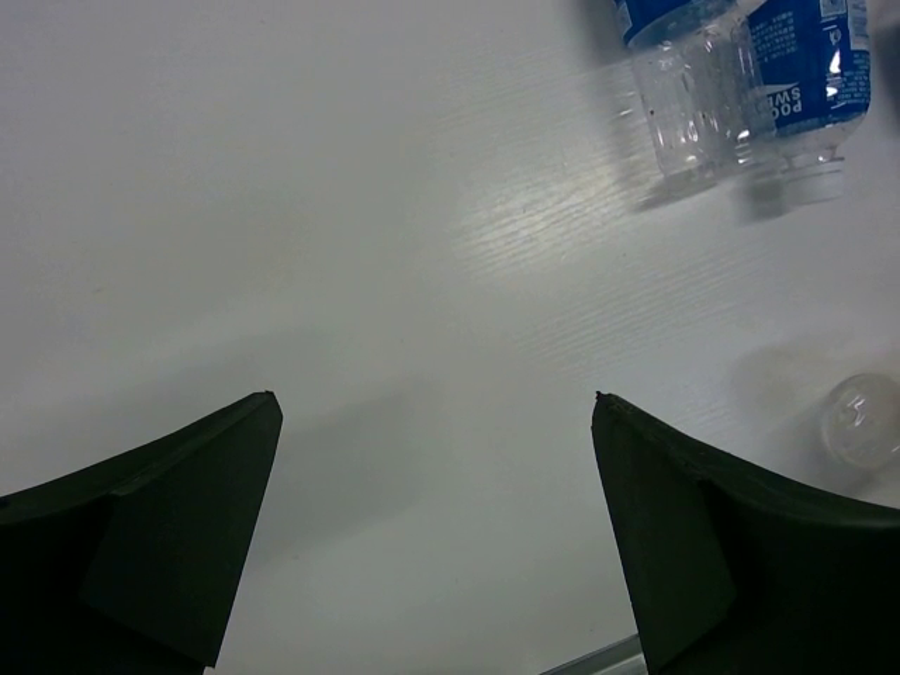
In the displayed image, does the labelled bottle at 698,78 lie down or up relative to the white bottle cap at 813,183?
=> Up.
Is the gripper located right or left of the white bottle cap at 813,183 in the camera view?
=> Left.
In this view, are the fingertips located to the right of the labelled bottle?
=> No.
